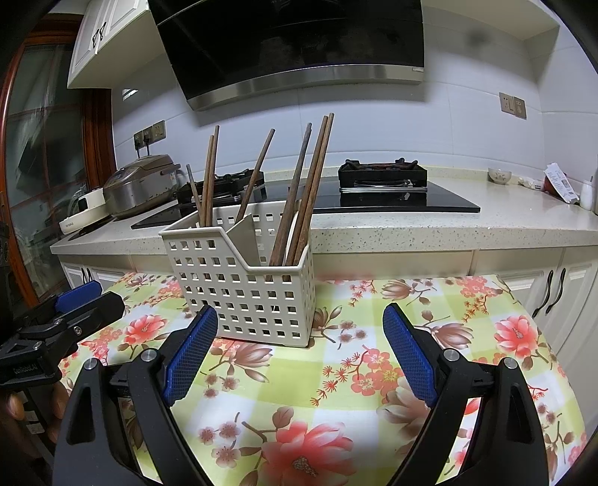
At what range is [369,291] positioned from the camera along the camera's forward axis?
0.325 metres

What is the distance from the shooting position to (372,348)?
22.8 cm

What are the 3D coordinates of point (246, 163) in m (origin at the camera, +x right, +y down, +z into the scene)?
(-0.225, -0.352, 0.901)

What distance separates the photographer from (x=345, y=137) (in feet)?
2.579

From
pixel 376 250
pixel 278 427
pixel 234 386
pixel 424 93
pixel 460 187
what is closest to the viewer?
pixel 278 427

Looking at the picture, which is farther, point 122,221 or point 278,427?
point 122,221

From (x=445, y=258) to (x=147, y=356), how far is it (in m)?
0.380

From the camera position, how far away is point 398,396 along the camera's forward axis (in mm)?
166

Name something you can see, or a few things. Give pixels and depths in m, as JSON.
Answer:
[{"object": "speckled stone counter", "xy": [449, 228], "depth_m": 0.275}, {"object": "slanted cream divider", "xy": [245, 239], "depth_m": 0.248}]

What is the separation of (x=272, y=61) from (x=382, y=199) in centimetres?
62.8

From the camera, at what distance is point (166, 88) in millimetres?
793

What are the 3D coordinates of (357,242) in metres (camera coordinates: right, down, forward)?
(0.079, -0.007, 0.311)

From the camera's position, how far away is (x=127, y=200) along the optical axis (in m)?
0.662

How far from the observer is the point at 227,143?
0.877m

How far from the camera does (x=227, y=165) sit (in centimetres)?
91.7

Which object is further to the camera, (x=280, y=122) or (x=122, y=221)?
(x=280, y=122)

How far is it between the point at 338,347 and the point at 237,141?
2.931 ft

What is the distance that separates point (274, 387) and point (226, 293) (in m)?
0.108
